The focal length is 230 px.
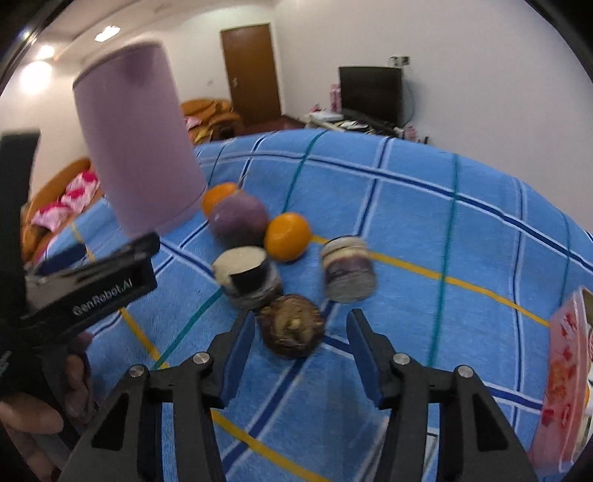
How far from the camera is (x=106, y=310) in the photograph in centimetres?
7.9

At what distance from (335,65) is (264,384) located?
8.724ft

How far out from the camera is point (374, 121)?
4.748 feet

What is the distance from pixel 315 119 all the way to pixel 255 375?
2.18m

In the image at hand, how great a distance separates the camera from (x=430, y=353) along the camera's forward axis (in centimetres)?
11.7

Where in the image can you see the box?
[567, 378]

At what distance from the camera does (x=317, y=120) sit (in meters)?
1.83

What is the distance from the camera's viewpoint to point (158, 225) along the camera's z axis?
0.23 metres

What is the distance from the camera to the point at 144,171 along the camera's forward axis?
187mm

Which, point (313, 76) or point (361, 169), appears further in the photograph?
point (313, 76)

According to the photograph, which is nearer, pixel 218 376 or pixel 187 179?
pixel 218 376

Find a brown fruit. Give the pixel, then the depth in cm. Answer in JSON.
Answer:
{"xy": [291, 326], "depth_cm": 12.2}

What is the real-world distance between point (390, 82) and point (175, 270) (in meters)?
1.67

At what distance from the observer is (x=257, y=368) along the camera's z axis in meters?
0.12

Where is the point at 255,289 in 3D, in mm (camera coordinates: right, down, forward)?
(-26, 20, 135)

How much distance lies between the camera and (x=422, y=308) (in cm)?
14.1

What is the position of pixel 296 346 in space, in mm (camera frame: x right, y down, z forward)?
(-1, 50, 120)

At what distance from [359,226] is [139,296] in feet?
0.56

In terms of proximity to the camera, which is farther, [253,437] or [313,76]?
[313,76]
